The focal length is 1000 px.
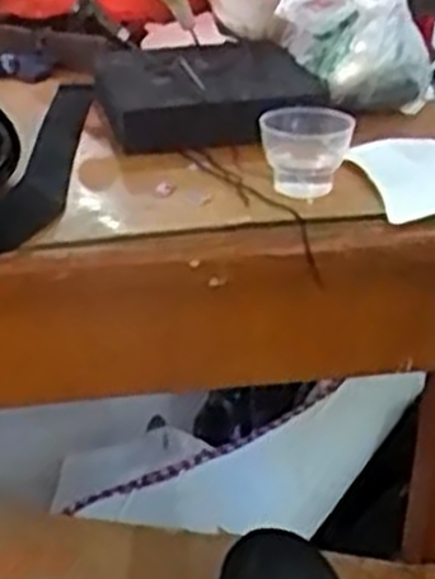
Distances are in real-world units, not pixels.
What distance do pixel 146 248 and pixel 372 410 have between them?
0.640 metres

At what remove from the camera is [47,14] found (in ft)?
2.972

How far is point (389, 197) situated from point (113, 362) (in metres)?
0.195

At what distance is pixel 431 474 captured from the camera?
75.7 centimetres

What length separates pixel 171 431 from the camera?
3.924 feet

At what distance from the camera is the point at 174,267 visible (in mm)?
577

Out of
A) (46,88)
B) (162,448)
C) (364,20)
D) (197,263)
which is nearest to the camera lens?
(197,263)

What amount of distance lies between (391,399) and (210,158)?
56.6cm

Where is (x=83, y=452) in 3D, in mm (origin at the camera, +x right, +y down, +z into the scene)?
(-173, 211, 1279)

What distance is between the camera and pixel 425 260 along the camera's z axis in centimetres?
60.3

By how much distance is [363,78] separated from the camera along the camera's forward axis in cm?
72.1

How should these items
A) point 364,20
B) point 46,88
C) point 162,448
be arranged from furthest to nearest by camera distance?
1. point 162,448
2. point 46,88
3. point 364,20

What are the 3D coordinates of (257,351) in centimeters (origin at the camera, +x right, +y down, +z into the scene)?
(2.4, 3.8, 61.2)

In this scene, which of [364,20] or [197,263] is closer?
[197,263]

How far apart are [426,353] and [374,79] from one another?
201mm

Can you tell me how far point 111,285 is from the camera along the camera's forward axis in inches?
22.64

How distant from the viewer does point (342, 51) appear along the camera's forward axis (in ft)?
2.392

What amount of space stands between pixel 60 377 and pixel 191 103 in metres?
0.207

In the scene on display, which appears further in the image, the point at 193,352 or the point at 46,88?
the point at 46,88

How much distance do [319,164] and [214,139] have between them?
3.39 inches

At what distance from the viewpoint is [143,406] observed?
126.4 cm

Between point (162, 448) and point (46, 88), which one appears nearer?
point (46, 88)

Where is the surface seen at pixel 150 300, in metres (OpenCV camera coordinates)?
(-0.039, 0.006, 0.581)
